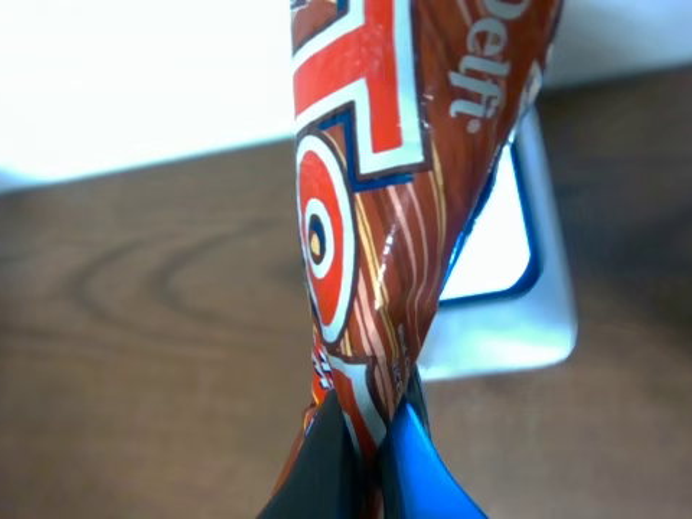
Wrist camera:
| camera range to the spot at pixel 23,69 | 27 centimeters |
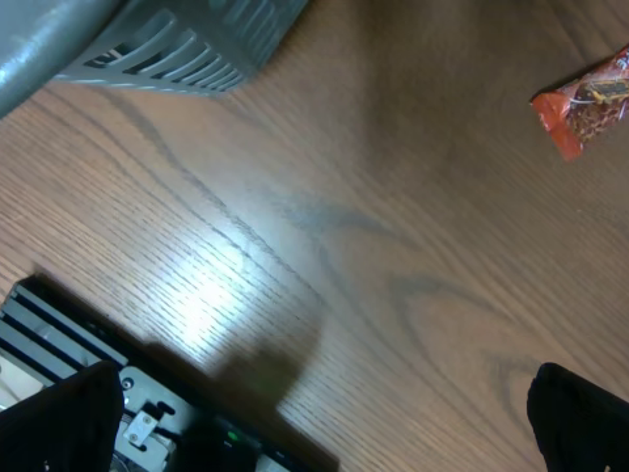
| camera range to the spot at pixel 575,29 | 30 centimeters |
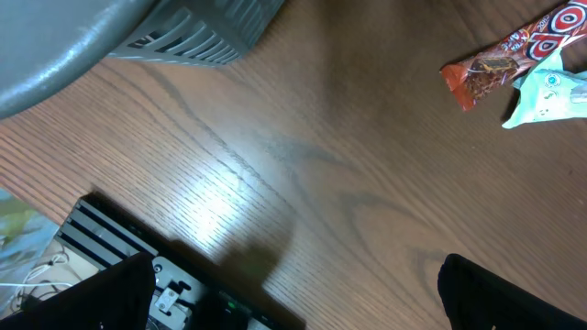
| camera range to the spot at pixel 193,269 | 34 centimeters |
